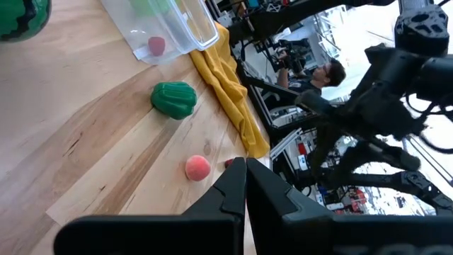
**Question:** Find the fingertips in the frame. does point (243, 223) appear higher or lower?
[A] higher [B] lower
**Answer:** B

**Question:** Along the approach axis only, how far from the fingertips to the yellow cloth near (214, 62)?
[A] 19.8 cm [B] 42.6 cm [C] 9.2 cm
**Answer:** B

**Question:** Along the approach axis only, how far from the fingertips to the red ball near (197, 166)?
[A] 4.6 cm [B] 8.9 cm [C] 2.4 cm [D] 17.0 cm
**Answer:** D

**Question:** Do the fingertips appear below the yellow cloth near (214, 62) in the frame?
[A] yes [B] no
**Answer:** A

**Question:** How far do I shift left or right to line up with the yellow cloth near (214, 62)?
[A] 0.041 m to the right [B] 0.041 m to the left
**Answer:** B

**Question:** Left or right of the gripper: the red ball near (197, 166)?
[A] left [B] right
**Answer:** A

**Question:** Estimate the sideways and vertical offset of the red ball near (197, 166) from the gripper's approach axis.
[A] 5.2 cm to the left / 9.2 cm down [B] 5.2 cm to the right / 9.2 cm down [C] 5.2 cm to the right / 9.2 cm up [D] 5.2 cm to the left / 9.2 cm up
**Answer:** A

